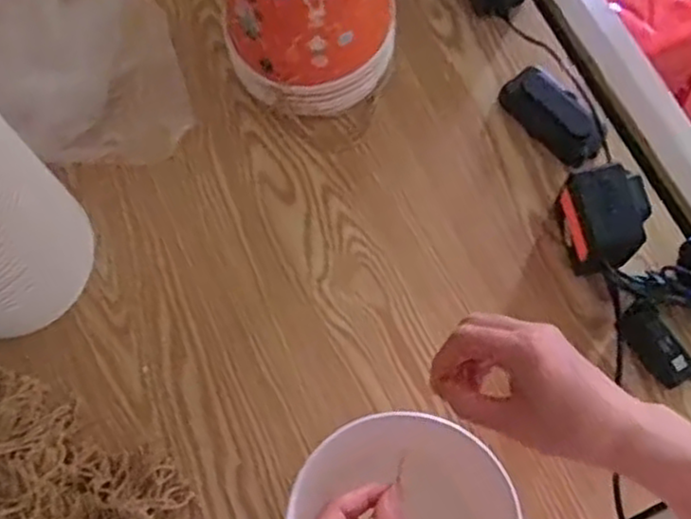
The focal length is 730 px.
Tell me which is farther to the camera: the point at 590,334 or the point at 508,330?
the point at 590,334

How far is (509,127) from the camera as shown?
0.724 m

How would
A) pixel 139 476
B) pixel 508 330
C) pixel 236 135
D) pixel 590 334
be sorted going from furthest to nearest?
pixel 236 135 → pixel 590 334 → pixel 139 476 → pixel 508 330

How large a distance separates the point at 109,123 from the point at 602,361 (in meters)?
0.509

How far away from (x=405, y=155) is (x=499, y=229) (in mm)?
116

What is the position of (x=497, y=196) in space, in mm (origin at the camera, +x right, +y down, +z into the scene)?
(144, -56, 706)

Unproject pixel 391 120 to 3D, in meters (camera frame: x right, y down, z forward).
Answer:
(0.045, -0.131, 0.733)

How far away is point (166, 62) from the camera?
2.360ft

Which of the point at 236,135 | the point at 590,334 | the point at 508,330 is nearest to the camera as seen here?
the point at 508,330

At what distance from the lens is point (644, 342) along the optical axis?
2.074 ft

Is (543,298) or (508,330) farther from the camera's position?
(543,298)

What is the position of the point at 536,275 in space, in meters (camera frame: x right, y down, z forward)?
(0.177, 0.018, 0.680)

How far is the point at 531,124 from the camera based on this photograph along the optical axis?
0.721 m

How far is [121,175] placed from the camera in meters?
0.710

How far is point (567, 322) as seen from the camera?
66.5 centimetres

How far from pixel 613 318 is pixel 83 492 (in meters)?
0.488

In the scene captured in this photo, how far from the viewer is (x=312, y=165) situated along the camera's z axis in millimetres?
718

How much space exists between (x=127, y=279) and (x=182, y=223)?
74 mm

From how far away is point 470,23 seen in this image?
0.766 meters

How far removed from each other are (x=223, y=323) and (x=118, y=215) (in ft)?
0.485

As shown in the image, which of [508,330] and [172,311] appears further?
[172,311]

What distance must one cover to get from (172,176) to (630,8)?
0.636m

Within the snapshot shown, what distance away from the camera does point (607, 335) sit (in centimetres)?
65.0
